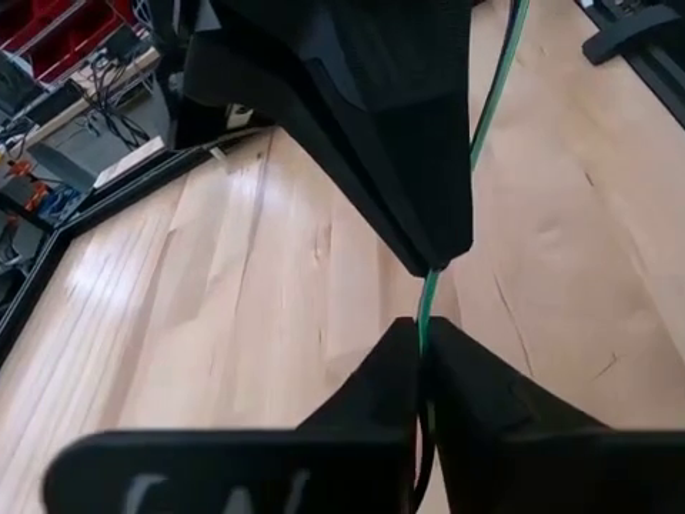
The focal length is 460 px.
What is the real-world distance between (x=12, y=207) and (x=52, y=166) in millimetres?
381

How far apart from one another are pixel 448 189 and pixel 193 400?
309 millimetres

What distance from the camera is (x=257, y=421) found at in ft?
0.995

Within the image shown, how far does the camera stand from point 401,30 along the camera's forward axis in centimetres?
9.5

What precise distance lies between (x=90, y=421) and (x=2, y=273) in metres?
3.146

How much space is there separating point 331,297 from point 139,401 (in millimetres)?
191

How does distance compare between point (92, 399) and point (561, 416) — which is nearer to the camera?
point (561, 416)

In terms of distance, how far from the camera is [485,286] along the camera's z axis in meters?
0.264

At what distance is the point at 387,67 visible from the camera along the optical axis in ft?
0.310

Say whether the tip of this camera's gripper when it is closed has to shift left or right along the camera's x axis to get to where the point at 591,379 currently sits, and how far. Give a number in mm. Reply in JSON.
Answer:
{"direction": "right", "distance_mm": 95}

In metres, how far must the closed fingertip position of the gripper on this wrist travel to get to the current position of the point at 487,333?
0.151

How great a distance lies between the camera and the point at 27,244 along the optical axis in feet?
9.614

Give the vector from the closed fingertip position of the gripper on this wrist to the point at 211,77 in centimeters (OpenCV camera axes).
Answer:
(-5.1, -6.3, 0.6)

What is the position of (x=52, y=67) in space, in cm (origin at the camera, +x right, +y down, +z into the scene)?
(-283.9, -186.0, 478.6)

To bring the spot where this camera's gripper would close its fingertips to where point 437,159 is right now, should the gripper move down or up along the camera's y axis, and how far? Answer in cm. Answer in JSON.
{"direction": "up", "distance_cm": 4.2}

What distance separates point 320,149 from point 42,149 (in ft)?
10.082

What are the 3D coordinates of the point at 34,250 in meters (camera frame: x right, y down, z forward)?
(-1.853, -0.038, 2.948)

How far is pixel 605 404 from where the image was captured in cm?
19.2

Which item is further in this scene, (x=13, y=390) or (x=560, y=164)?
(x=13, y=390)

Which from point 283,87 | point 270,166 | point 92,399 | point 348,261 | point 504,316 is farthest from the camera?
point 270,166

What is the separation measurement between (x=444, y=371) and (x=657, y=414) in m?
0.155

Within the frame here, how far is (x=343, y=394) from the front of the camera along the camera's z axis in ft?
0.224

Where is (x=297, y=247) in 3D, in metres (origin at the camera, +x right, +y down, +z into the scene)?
(-0.036, -0.008, 0.392)

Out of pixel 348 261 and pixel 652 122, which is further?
pixel 348 261

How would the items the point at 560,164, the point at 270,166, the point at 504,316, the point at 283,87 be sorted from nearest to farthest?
the point at 283,87 → the point at 504,316 → the point at 560,164 → the point at 270,166

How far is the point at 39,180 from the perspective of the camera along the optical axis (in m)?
3.191

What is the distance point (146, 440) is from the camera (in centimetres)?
3.7
